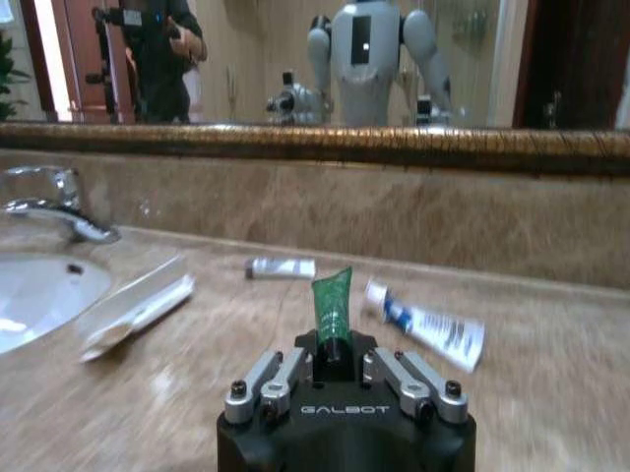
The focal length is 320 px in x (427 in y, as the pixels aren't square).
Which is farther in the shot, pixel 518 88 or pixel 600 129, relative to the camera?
pixel 518 88

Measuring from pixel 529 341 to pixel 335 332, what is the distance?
0.29 metres

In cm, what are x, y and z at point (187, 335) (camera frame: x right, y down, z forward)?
(-16.4, 8.8, 40.6)

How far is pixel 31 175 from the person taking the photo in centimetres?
69.6

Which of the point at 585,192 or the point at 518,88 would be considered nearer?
the point at 585,192

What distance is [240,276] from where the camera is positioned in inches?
20.92

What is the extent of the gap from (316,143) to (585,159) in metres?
0.37

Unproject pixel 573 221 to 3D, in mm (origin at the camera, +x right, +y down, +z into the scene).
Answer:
(351, -22, 435)

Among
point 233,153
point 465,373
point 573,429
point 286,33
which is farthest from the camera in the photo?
point 286,33

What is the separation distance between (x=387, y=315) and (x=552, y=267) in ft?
0.83

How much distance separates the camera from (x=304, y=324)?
0.42 m

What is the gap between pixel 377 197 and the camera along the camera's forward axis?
519 mm

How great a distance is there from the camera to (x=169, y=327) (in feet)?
1.38

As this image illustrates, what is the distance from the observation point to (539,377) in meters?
0.32

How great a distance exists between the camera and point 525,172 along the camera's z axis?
17.35 inches

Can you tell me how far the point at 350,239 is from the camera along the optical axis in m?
0.55

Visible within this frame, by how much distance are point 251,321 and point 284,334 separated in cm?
5.5

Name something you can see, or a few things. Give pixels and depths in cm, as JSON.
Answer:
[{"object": "tiny green tube", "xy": [332, 304], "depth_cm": 20.8}]
